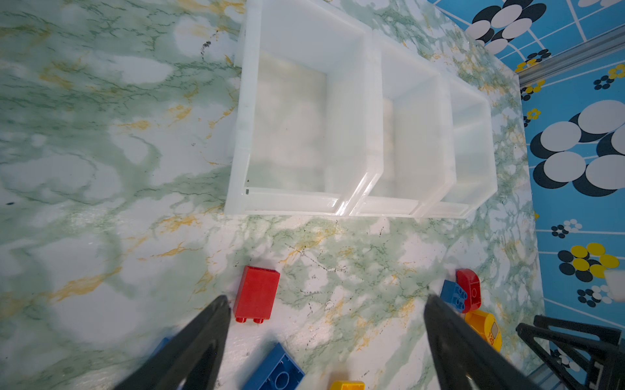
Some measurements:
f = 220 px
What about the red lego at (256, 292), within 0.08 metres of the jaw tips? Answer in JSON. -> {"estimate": false}
